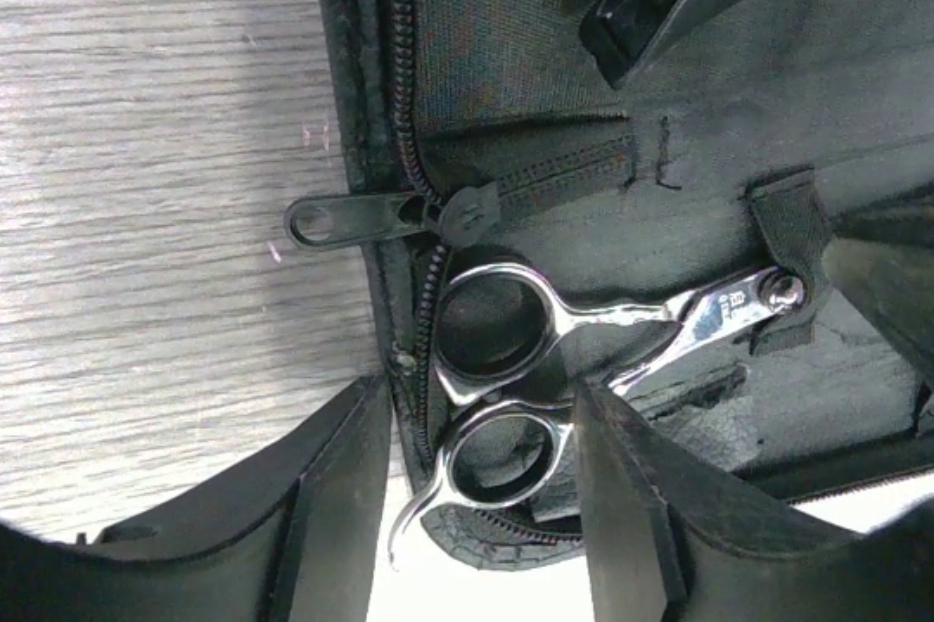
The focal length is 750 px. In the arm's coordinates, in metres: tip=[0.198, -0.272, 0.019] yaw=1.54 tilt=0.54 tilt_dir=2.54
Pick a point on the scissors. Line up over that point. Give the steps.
Scissors: pixel (718, 310)
Spot straight below the gripper: (475, 399)
Error right in the picture ≈ 0.054 m
Error up in the picture ≈ 0.013 m
Picture right, in the arm's axes = (cos(yaw), sin(yaw)) = (cos(1.54), sin(1.54)) = (0.031, 1.000)
Picture up, in the arm's axes = (-sin(yaw), cos(yaw)) = (-1.000, 0.031)
Move = error right × picture right + error up × picture up = 0.054 × (0.031, 1.000) + 0.013 × (-1.000, 0.031) = (-0.011, 0.054) m
Goal = tip + move = (0.198, -0.272) + (-0.011, 0.054) = (0.187, -0.218) m
Length of the move = √((-0.011)² + 0.054²) = 0.055 m
Lined up before the move (within 0.02 m)? 0.055 ≥ 0.02, so no
